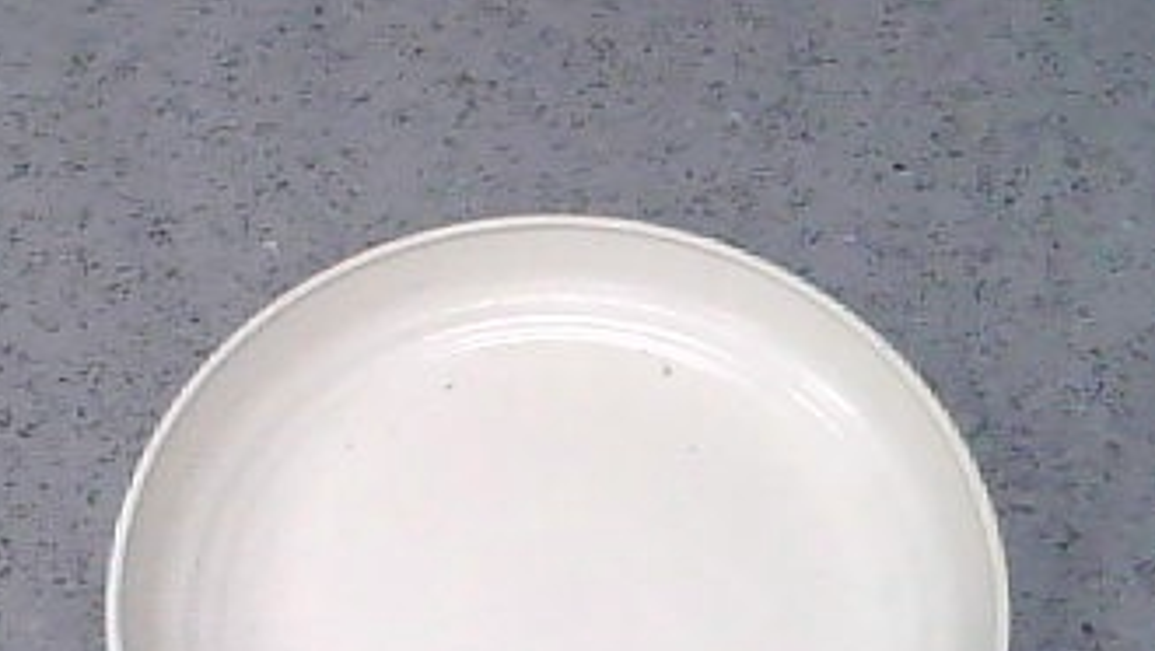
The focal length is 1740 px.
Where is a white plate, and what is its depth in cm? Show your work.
Pixel: (561, 610)
Opposite edges: (106, 619), (1009, 619)
Apparent span = 1009 − 106 = 903 px
Physical span ≈ 19.4 cm
Distance = focal length × physical span / apparent span = 1740 × 19.4 / 903 = 37.4 cm
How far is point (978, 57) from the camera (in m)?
0.508
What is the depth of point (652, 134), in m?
0.487
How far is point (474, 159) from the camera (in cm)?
47.8
